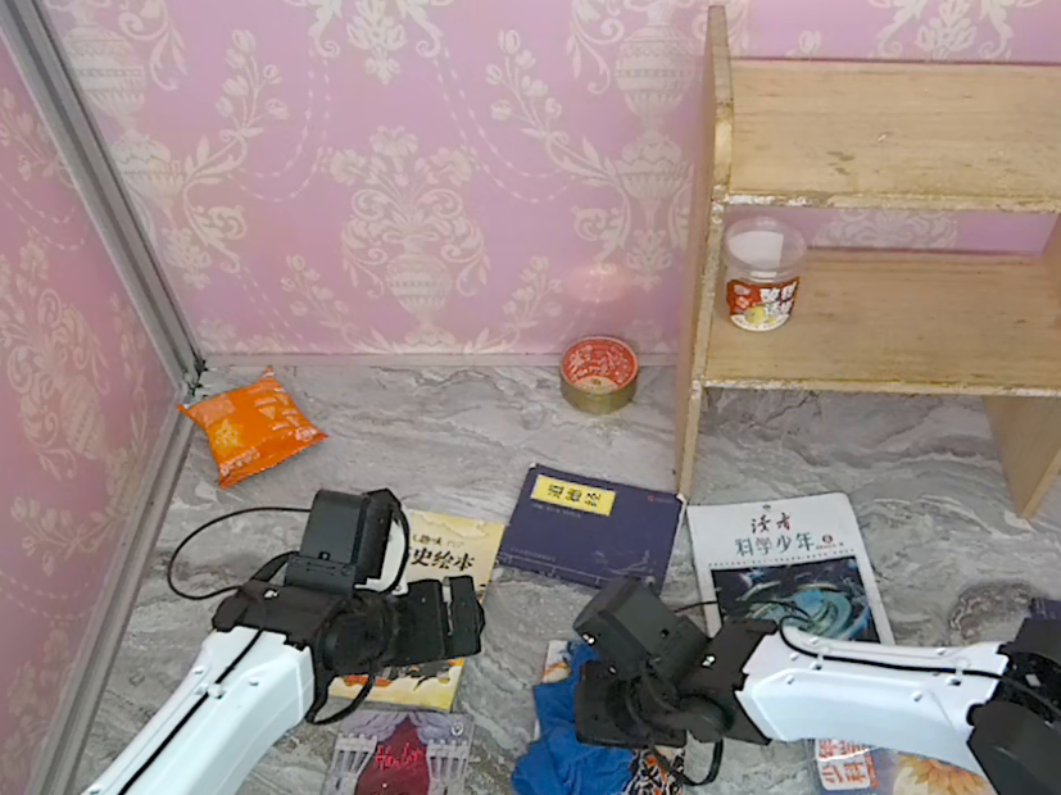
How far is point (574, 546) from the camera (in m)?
1.046
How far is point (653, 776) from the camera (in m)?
0.871
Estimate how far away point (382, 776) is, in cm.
88.1
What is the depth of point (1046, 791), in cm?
47.3
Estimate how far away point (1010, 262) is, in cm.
104.0
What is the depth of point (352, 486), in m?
1.106
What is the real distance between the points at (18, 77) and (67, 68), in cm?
4.8
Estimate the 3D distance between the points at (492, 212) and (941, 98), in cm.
49.5
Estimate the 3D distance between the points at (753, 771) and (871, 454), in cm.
43.0
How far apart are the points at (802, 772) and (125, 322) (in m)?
0.919
